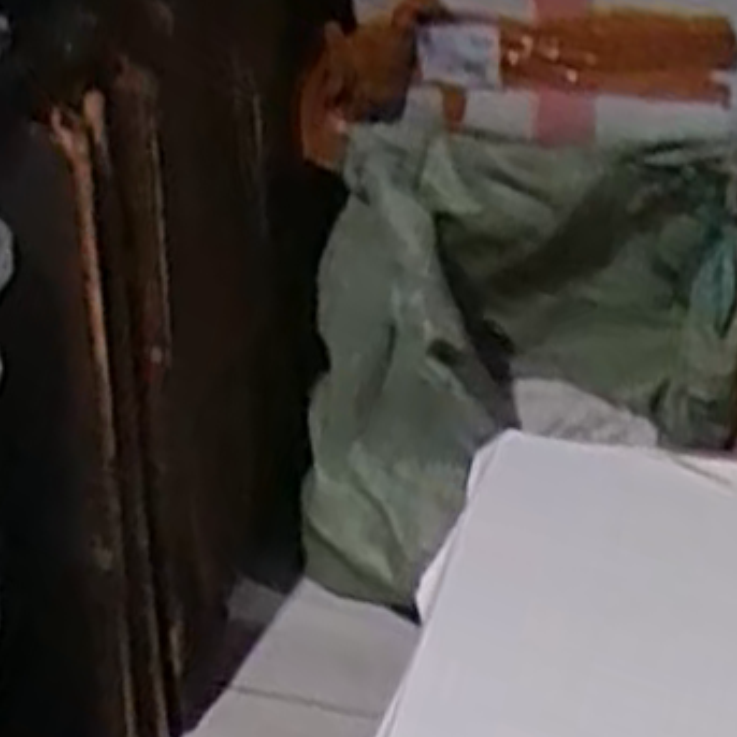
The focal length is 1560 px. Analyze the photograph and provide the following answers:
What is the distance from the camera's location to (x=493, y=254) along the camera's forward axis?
1.988m

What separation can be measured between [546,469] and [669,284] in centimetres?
63.4

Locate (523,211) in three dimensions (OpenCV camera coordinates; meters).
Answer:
(0.189, -0.190, 1.928)

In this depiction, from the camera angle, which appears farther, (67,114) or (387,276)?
(387,276)

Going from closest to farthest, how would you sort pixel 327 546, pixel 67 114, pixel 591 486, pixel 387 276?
pixel 591 486
pixel 67 114
pixel 387 276
pixel 327 546

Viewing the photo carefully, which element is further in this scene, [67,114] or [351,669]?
[351,669]

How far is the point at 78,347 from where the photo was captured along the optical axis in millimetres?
1609

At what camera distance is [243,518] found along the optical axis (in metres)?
1.977

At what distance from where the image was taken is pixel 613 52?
5.814 ft

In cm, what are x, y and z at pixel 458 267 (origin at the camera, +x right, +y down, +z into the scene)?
(11.5, -12.8, 201.4)

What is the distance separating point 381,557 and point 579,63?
2.023 feet

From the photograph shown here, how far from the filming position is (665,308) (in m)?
1.853

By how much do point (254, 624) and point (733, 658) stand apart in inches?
33.99

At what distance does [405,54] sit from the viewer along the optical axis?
188.2 cm

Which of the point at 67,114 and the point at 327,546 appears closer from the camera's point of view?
the point at 67,114

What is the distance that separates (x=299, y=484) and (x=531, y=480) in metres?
0.685

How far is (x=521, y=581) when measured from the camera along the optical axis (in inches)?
51.37

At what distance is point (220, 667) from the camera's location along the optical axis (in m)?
1.953

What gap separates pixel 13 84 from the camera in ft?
4.819

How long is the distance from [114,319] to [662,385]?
664 mm

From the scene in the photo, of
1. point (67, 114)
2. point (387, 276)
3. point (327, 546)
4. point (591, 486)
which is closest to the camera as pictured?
point (591, 486)

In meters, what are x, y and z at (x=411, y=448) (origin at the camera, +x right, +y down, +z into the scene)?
(0.050, 0.092, 1.799)

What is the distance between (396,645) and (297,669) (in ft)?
0.407
